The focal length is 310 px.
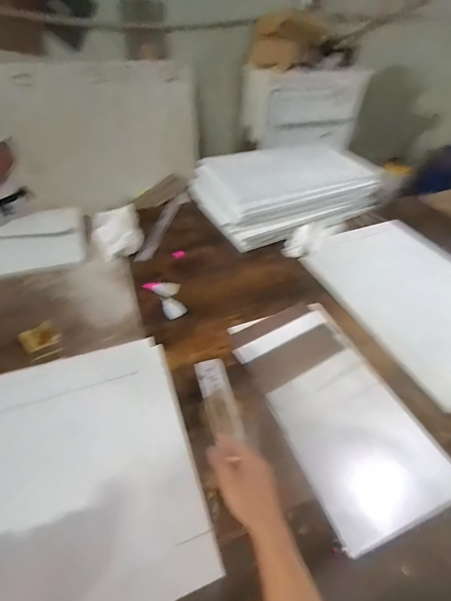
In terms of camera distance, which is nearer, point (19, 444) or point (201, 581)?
point (201, 581)

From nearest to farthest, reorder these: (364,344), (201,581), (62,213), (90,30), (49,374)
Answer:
(201,581) < (49,374) < (364,344) < (62,213) < (90,30)

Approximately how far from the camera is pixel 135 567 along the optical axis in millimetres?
391

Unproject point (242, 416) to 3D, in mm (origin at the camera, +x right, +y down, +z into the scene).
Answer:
(36, 254, 669)

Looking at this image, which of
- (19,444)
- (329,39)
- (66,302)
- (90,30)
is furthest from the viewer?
(329,39)

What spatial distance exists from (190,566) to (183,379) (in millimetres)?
399

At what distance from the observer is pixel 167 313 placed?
93.3 cm

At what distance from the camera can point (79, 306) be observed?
1.048 metres

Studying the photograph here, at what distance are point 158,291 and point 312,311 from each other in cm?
49.6

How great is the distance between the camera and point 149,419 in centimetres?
52.9

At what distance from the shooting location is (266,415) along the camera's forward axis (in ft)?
2.294

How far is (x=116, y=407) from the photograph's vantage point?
54.3 centimetres

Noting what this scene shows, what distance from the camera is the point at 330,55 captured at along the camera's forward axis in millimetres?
2123

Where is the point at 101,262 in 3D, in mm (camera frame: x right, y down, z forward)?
(-438, -134, 1084)

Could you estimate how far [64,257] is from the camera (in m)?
1.299

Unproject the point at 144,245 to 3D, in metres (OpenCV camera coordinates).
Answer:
(-0.307, -0.210, 1.167)

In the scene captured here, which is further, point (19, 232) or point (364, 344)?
point (19, 232)

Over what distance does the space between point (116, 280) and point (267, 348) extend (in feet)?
1.957

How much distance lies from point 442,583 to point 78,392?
1.408 metres

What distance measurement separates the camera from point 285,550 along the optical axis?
403mm

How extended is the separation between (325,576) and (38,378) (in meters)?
0.716

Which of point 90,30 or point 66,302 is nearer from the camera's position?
point 66,302

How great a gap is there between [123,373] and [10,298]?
0.581 m
